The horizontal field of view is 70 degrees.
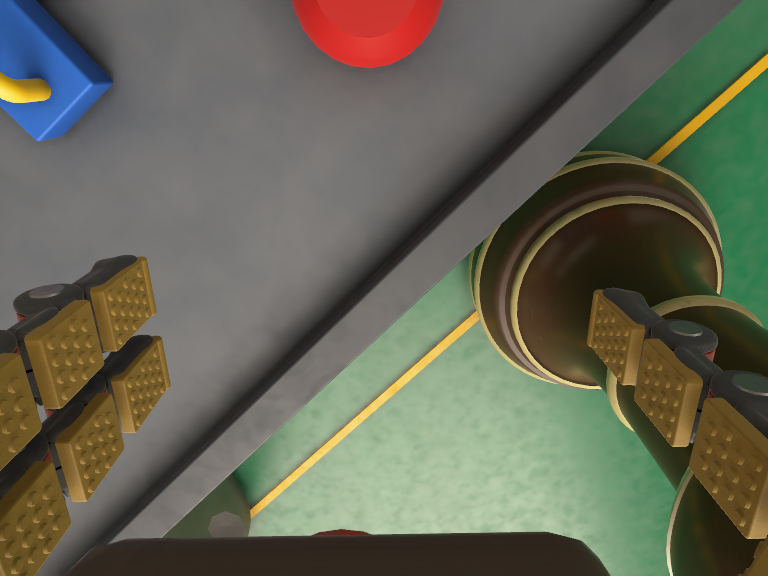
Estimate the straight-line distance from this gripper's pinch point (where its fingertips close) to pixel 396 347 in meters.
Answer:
1.251

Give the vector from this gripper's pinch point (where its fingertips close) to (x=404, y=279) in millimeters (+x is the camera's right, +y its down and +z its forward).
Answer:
(17, -15, 195)

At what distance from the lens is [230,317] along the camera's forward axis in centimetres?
40.0

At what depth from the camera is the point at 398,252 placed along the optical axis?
37.4 cm

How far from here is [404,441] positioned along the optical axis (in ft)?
5.007

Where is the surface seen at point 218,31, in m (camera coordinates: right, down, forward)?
(-0.100, -0.154, 0.327)

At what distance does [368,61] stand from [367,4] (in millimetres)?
30

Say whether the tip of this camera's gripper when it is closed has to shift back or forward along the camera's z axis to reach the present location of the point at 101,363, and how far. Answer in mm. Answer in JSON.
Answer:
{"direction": "back", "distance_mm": 34}

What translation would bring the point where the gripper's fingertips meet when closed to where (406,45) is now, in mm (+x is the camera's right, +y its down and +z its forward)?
(15, -136, 115)

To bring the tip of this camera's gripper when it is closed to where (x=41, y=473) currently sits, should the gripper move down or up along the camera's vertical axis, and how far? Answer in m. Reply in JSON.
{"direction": "down", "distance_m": 0.029}

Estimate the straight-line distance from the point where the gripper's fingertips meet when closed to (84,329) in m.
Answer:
0.079

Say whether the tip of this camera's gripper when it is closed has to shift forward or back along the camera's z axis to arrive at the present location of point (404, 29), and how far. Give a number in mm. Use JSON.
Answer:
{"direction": "forward", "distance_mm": 104}

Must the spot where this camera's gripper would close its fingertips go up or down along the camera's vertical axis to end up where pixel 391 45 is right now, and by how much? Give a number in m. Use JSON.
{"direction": "up", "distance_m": 0.134}

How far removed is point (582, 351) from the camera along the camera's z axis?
987mm

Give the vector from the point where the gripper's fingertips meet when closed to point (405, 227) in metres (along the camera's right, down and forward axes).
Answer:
(0.018, -0.051, 0.207)

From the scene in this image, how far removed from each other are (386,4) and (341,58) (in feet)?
0.124

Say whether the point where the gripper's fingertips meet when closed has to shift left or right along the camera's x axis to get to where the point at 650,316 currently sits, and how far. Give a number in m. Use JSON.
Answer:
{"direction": "right", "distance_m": 0.074}

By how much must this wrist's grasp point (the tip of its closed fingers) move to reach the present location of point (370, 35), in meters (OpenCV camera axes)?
(-0.004, -0.135, 0.101)

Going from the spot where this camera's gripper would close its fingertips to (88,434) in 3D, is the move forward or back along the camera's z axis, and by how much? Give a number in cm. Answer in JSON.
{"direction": "back", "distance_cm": 4.0}

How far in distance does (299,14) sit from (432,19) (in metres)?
0.069
